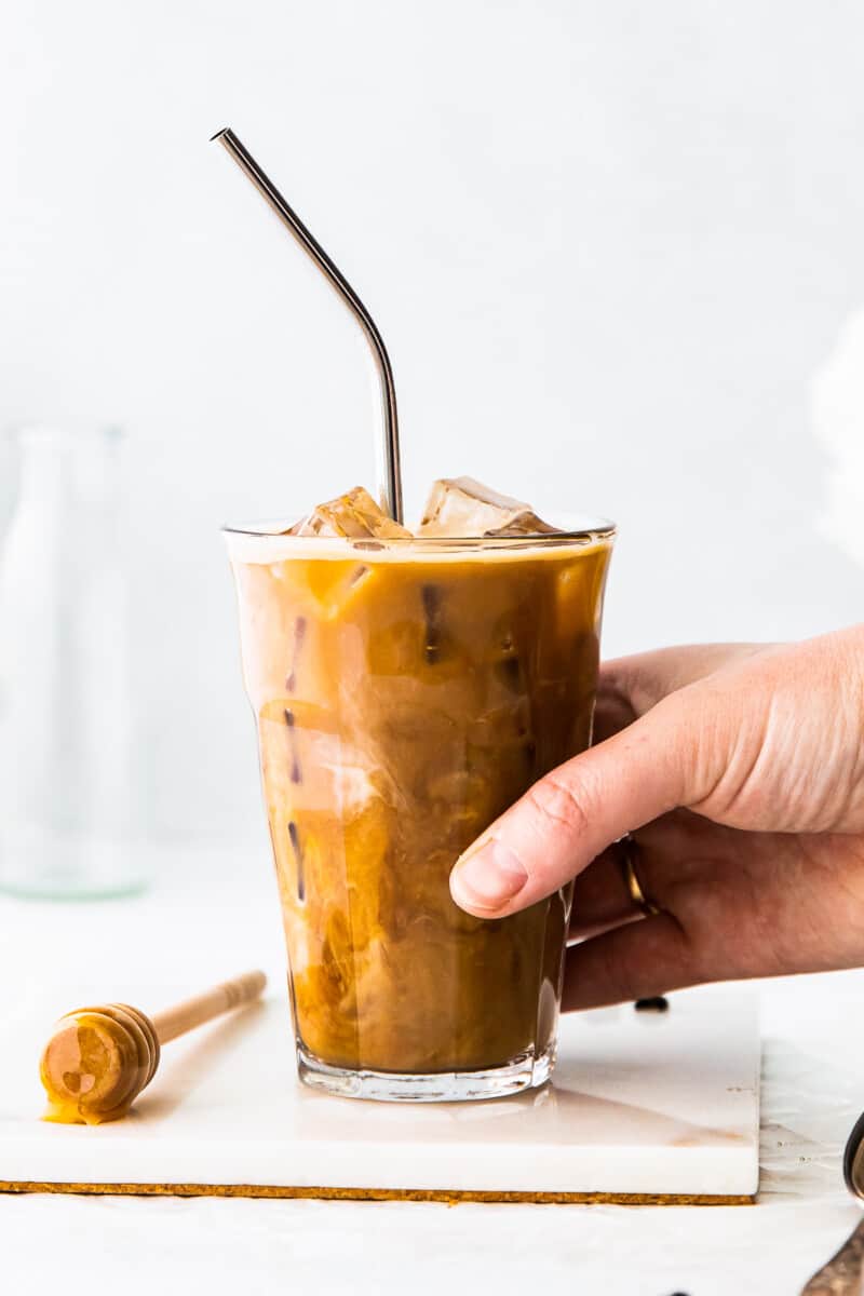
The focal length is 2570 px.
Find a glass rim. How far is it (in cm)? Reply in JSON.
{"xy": [434, 542], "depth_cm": 52.1}
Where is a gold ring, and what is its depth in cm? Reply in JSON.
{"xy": [634, 877], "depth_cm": 65.7}
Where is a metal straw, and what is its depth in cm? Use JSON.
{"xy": [351, 302], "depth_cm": 55.7}
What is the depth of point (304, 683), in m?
0.542
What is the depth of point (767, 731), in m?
0.534
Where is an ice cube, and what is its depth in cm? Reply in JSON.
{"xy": [476, 511], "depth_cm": 55.1}
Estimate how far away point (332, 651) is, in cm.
53.6
